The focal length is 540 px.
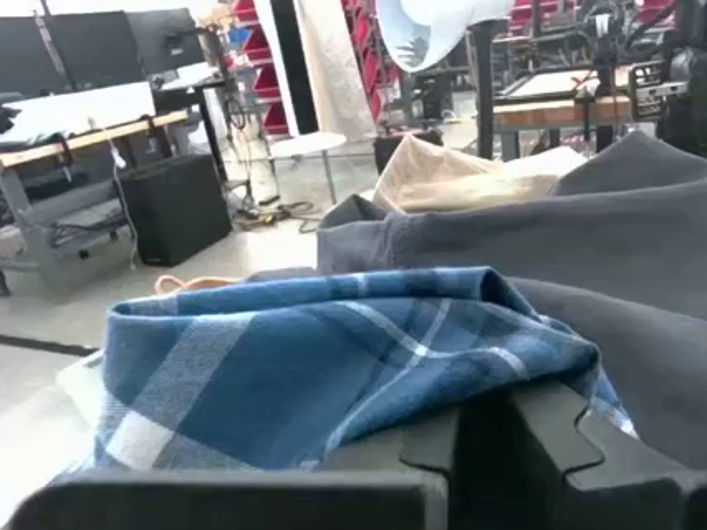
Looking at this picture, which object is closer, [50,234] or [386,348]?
[386,348]

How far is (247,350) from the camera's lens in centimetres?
9.3

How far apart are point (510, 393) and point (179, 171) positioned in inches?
143.62

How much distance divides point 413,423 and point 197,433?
0.040 meters

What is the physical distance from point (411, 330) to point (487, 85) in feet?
2.107

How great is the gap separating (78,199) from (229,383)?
3.753m

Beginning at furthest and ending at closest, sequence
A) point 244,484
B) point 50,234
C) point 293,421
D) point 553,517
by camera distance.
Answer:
1. point 50,234
2. point 293,421
3. point 553,517
4. point 244,484

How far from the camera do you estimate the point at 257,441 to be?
9.0 centimetres

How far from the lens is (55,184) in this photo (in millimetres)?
3531

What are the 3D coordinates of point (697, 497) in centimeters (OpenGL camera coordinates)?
(2.3, -1.6, -3.3)

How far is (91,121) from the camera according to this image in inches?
137.52

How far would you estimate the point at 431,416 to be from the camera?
7.2cm

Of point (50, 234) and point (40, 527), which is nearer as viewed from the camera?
point (40, 527)

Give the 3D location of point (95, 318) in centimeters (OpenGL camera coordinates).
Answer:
(-130.5, -27.7, -293.5)

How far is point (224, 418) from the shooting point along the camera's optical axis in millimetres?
92

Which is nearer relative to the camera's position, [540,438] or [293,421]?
[540,438]

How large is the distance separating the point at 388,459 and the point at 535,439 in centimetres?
1.9

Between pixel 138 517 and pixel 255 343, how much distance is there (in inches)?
2.20

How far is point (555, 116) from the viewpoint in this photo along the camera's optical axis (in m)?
1.637

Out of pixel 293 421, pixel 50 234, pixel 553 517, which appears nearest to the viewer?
pixel 553 517

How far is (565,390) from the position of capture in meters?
0.077

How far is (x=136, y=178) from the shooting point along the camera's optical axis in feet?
11.140

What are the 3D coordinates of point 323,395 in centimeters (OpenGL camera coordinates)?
(-0.5, -2.2, -9.0)
